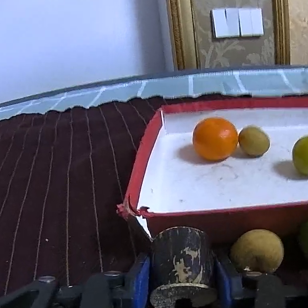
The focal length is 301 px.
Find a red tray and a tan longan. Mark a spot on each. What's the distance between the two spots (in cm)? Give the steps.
Red tray: pixel (305, 211), depth ≈ 16.8 cm
Tan longan: pixel (256, 251), depth ≈ 16.0 cm
Offset in the image plane ≈ 3.9 cm
Depth offset = 16.8 − 16.0 = 0.8 cm
Total distance = √(offset in the image plane² + depth offset²) = √(3.9² + 0.8²) = 4.0 cm
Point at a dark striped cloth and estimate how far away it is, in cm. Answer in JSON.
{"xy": [5, 202], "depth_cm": 26.2}
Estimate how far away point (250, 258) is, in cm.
16.0
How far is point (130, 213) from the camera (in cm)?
17.2
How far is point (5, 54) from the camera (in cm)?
74.7
